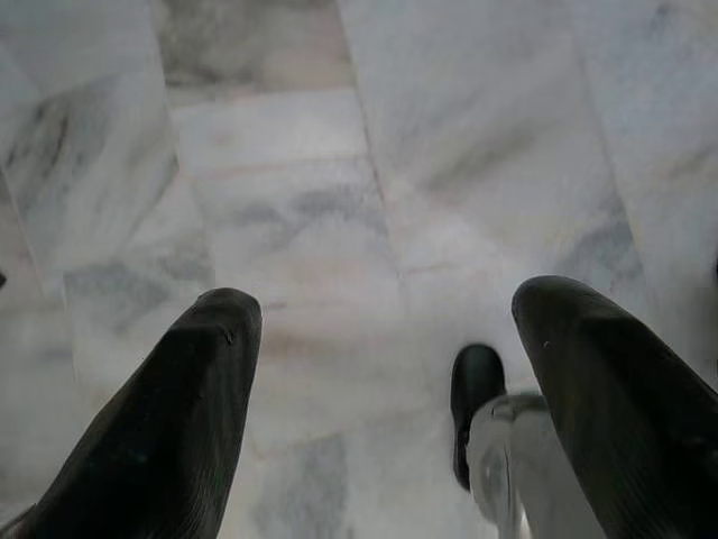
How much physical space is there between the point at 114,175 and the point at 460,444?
67.8 centimetres

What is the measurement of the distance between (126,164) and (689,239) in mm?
850

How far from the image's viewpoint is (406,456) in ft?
2.076

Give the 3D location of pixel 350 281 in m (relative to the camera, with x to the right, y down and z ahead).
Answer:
(-0.018, 0.018, 0.666)

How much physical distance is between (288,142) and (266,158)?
0.142 ft

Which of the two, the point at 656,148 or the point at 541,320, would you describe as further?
the point at 656,148

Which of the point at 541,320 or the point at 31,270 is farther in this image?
the point at 31,270

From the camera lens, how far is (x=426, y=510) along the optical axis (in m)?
0.623

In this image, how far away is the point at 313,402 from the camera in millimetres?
659

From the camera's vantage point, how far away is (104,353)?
71.7 cm

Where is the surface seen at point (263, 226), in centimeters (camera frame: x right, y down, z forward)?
(-15.1, -6.4, 69.4)

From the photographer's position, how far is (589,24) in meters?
0.657

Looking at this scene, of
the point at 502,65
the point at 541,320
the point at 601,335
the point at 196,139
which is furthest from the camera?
the point at 196,139

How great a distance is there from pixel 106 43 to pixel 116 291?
1.476 feet

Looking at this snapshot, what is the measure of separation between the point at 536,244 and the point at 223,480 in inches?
24.60

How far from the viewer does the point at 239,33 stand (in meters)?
0.735

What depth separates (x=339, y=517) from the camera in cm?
64.0

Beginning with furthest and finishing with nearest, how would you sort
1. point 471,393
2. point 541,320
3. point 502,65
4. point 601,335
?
point 502,65
point 471,393
point 541,320
point 601,335

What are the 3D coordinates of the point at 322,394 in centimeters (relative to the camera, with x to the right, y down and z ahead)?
(-5.8, 18.1, 65.8)

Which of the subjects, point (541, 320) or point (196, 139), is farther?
point (196, 139)

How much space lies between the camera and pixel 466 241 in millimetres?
648

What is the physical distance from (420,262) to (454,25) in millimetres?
361

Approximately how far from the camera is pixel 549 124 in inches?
25.58
